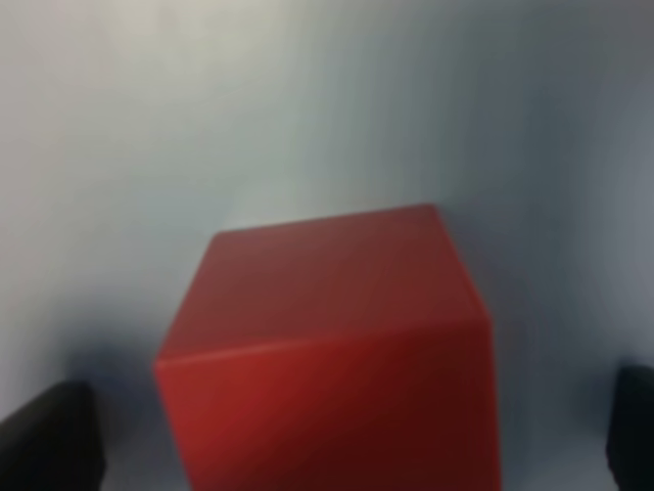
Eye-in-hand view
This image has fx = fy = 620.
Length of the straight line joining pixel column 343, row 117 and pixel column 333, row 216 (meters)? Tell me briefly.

Roughly 0.020 m.

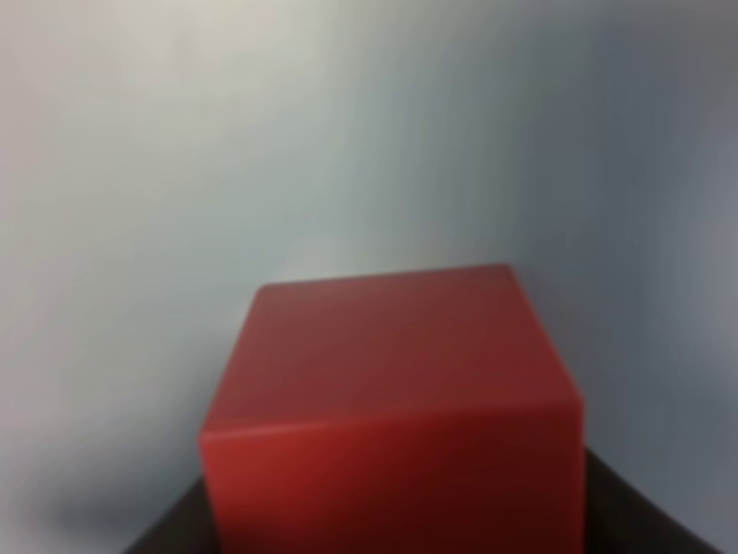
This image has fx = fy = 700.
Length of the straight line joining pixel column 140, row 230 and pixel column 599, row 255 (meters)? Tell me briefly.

Roughly 0.082 m.

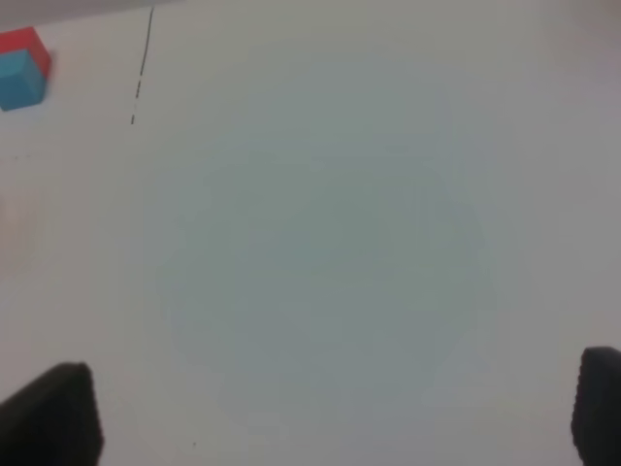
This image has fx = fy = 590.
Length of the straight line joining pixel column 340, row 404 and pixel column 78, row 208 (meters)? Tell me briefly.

Roughly 0.287 m.

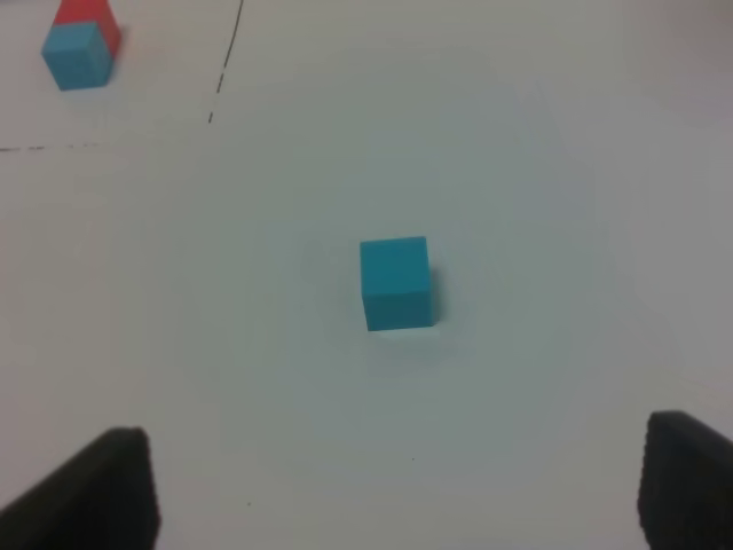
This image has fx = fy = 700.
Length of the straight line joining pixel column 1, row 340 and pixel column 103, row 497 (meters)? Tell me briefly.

Roughly 0.400 m.

